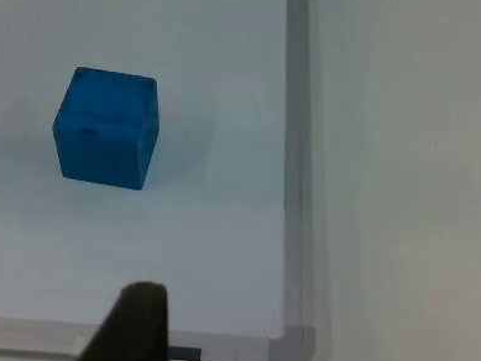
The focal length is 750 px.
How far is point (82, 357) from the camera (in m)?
0.093
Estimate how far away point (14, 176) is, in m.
0.468
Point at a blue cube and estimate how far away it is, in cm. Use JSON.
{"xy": [106, 126], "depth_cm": 42.5}
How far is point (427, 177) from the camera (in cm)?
47.2
